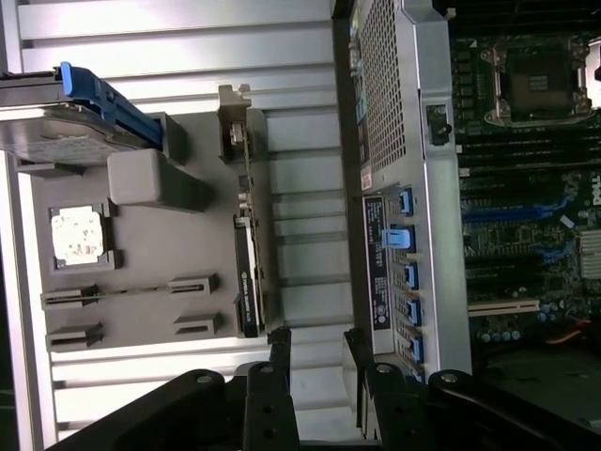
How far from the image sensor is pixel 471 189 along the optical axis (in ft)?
1.08

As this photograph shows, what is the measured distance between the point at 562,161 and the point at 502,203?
6.6 cm

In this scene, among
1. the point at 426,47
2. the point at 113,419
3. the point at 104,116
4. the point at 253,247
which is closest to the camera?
the point at 113,419

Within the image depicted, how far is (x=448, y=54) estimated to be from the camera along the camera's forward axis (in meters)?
0.18

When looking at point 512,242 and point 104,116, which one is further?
point 512,242

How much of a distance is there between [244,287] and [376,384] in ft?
0.58

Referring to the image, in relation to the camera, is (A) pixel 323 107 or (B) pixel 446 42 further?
(A) pixel 323 107

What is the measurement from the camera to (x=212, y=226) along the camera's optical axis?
1.115 ft

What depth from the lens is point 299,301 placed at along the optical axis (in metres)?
0.35

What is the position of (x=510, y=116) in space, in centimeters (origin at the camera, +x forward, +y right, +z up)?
(32.7, 18.8, 10.1)

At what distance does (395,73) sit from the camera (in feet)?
0.68

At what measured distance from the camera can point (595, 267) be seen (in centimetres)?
32.8

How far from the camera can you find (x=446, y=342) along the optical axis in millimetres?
180

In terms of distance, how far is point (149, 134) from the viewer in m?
0.28

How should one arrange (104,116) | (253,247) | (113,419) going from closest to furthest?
(113,419)
(104,116)
(253,247)

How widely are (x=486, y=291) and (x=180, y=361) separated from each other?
0.29 m

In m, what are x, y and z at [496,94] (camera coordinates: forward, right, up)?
(0.325, 0.175, 0.120)

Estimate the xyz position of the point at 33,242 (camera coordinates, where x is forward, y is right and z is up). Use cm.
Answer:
(34.3, -25.0, -1.2)

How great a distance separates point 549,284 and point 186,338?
0.34m

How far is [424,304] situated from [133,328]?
26.7cm

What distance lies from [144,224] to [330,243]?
0.17 m

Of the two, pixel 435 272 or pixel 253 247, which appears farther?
pixel 253 247

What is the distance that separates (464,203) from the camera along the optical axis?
0.33m
